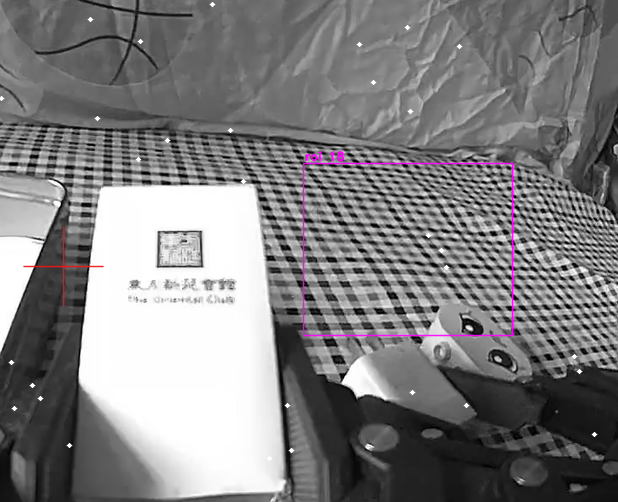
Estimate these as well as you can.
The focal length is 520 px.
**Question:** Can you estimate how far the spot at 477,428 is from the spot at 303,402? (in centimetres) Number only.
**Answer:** 16.8

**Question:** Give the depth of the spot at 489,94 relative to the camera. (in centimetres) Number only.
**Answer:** 53.3

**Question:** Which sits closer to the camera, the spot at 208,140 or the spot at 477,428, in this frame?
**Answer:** spot at 477,428

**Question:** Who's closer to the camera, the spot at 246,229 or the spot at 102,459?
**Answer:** spot at 102,459

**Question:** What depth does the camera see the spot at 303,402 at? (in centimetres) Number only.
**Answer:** 9.3

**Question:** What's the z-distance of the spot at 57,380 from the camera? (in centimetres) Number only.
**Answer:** 8.8

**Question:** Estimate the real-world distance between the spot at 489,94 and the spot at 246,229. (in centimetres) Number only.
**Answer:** 49.6

